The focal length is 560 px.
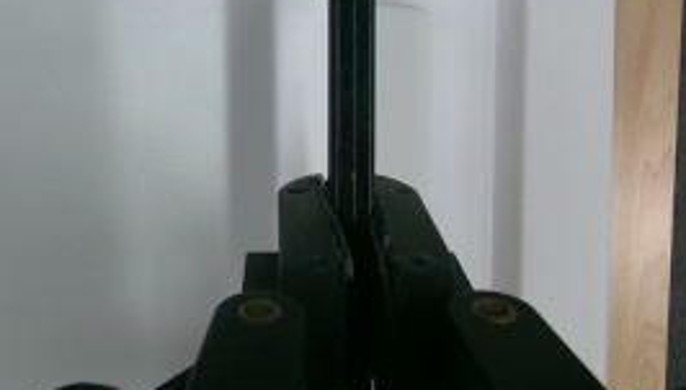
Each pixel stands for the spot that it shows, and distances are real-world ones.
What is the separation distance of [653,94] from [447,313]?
15.80 inches

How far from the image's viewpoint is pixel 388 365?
0.265 feet

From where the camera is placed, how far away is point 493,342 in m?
0.069

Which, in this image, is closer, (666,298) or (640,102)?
(640,102)

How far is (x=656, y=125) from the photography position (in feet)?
1.359

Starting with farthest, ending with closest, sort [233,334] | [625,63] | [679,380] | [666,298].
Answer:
[679,380]
[666,298]
[625,63]
[233,334]

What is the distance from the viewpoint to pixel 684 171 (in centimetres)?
125.3

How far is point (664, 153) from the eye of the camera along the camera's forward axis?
0.419 m

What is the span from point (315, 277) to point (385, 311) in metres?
0.011

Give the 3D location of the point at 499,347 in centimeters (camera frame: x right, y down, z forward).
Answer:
(1.8, 1.8, 6.8)

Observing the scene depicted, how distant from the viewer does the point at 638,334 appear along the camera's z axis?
43.2 centimetres

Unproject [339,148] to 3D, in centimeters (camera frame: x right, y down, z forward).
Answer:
(-0.1, -0.8, 9.4)

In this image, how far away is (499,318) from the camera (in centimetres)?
7.4

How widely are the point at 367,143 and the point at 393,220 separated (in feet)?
0.045

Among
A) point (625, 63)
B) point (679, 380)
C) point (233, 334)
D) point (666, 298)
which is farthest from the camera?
point (679, 380)

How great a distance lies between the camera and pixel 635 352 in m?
0.433

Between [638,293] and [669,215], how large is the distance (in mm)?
61

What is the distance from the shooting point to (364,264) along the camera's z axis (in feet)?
0.305

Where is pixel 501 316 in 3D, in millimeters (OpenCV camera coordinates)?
(20, 16, 75)

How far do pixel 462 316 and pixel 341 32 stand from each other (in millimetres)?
48
